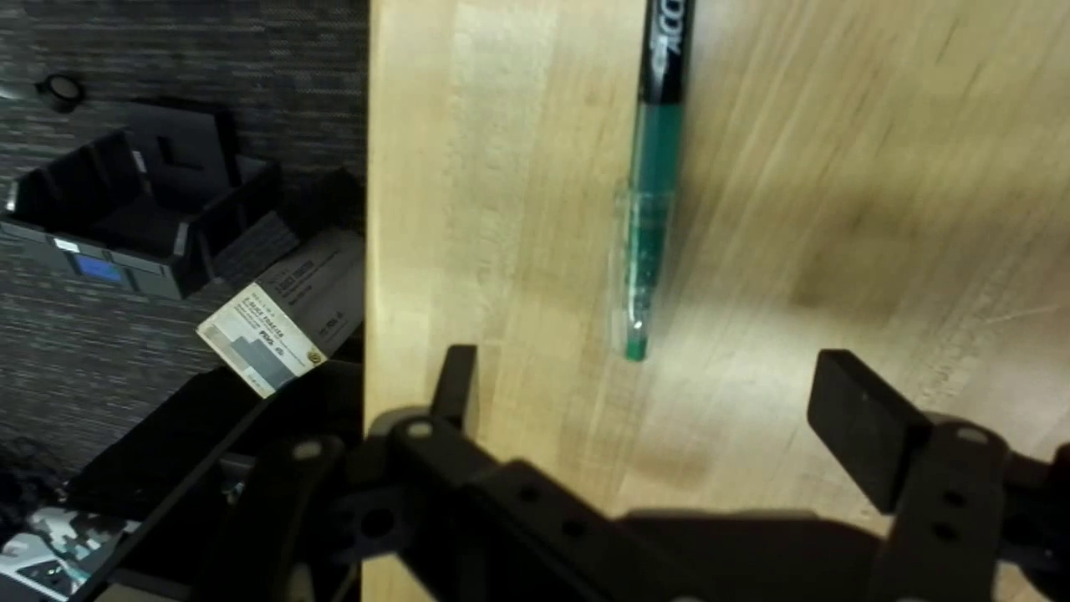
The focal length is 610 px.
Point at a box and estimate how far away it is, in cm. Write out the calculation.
Position in the image: (287, 320)
Endpoints: (267, 270), (334, 351)
Size in the image = sqrt((334 - 267)**2 + (351 - 270)**2) = 105 px
Actual size ~ 20.2 cm
Distance from the camera = focal length * actual size / size in the image = 610 * 20.2 / 105 = 117.4 cm
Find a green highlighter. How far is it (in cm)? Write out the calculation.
Position in the image: (648, 195)
Endpoints: (629, 176), (676, 182)
Size in the image = sqrt((676 - 629)**2 + (182 - 176)**2) = 47 px
Actual size ~ 1.2 cm
Distance from the camera = focal length * actual size / size in the image = 610 * 1.2 / 47 = 15.6 cm
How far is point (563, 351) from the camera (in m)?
0.208
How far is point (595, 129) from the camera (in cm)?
16.9
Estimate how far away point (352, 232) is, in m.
1.416
